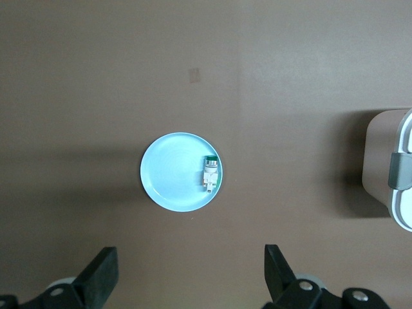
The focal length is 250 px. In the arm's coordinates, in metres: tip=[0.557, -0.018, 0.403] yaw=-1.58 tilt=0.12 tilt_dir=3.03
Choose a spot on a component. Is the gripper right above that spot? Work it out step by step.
Component: pixel (210, 176)
Spot straight below the gripper: (205, 147)
Gap right in the picture ≈ 0.011 m
Gap up in the picture ≈ -0.058 m
Picture right, in the arm's axes = (cos(yaw), sin(yaw)) = (cos(-1.58), sin(-1.58)) = (-0.009, -1.000)
Picture up, in the arm's axes = (-sin(yaw), cos(yaw)) = (1.000, -0.009)
Move = gap right · picture right + gap up · picture up = 0.011 · (-0.009, -1.000) + (-0.058) · (1.000, -0.009) = (-0.058, -0.010) m
New position = tip + move = (0.557, -0.018) + (-0.058, -0.010) = (0.499, -0.028) m
Distance to move = √((-0.058)² + (-0.010)²) = 0.059 m
Lined up (within 0.02 m)? 0.059 ≥ 0.02, so no
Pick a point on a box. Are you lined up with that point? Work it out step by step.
Box: pixel (402, 174)
Spot straight below the gripper: (205, 147)
Gap right in the picture ≈ 0.335 m
Gap up in the picture ≈ -0.026 m
Picture right, in the arm's axes = (cos(yaw), sin(yaw)) = (cos(-1.58), sin(-1.58)) = (-0.009, -1.000)
Picture up, in the arm's axes = (-sin(yaw), cos(yaw)) = (1.000, -0.009)
Move = gap right · picture right + gap up · picture up = 0.335 · (-0.009, -1.000) + (-0.026) · (1.000, -0.009) = (-0.029, -0.335) m
New position = tip + move = (0.557, -0.018) + (-0.029, -0.335) = (0.528, -0.353) m
Distance to move = √((-0.029)² + (-0.335)²) = 0.336 m
Lined up (within 0.02 m)? 0.336 ≥ 0.02, so no
